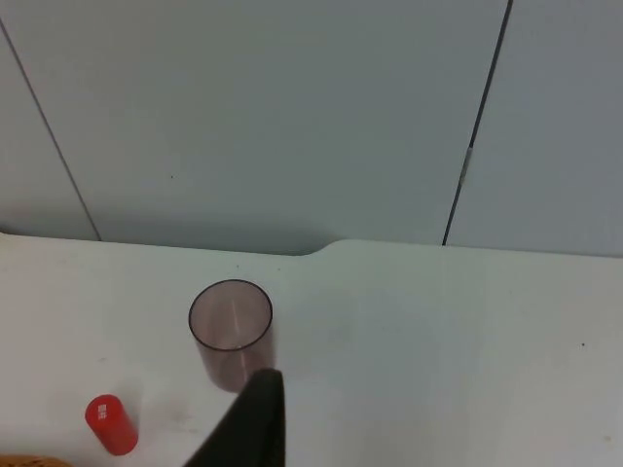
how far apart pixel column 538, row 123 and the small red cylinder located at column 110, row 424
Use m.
Estimated: 0.433m.
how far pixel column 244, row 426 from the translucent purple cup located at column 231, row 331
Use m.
The distance is about 0.471m.
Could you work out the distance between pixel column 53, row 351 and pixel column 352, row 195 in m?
I get 0.336m.
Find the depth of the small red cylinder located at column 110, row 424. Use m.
The depth is 0.476m.
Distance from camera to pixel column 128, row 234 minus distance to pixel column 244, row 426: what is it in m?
That's about 0.612m.
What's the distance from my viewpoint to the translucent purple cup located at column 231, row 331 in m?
About 0.555m.
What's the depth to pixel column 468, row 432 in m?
0.527m.
